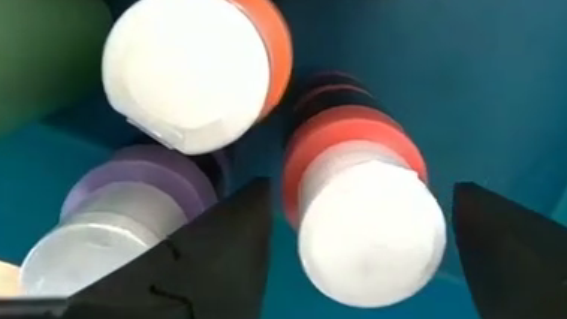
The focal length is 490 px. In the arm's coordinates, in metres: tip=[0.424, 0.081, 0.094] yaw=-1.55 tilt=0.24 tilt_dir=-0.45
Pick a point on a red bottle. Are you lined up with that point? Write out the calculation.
Red bottle: pixel (353, 193)
Where the gripper would land: (364, 200)
Offset right in the picture ≈ -0.007 m
Offset up in the picture ≈ 0.009 m
Picture right, in the arm's axes = (cos(yaw), sin(yaw)) = (cos(-1.55), sin(-1.55)) = (0.021, -1.000)
Picture up, in the arm's axes = (-sin(yaw), cos(yaw)) = (1.000, 0.021)
Move = offset right × picture right + offset up × picture up = -0.007 × (0.021, -1.000) + 0.009 × (1.000, 0.021) = (0.009, 0.007) m
New position = tip + move = (0.424, 0.081) + (0.009, 0.007) = (0.433, 0.088) m
Distance to move = √(0.009² + 0.007²) = 0.011 m
Lined up (within 0.02 m)? 0.011 < 0.02, so yes
